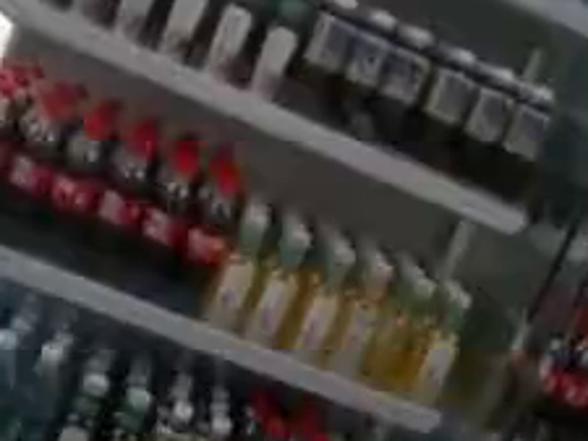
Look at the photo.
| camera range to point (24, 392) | 133.3 centimeters |
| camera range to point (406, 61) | 137.9 centimeters |
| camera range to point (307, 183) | 170.5 centimeters |
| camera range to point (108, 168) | 132.3 centimeters |
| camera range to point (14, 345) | 131.9 centimeters |
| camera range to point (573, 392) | 146.1 centimeters |
